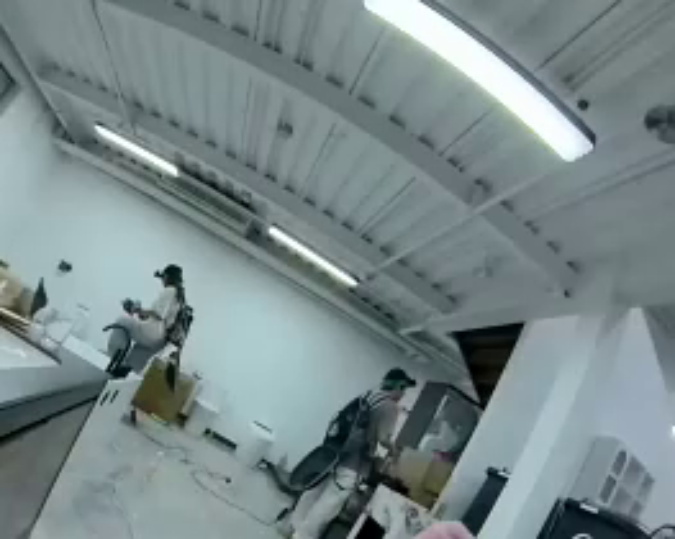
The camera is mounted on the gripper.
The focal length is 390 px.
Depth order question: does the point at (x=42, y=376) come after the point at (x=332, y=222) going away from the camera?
No.
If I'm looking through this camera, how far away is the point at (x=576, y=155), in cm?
177 centimeters.
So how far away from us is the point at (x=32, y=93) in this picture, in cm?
388 centimeters.
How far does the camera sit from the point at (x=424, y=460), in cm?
322 centimeters.
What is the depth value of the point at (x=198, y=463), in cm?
307 centimeters.
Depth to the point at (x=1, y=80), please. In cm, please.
337 centimeters.
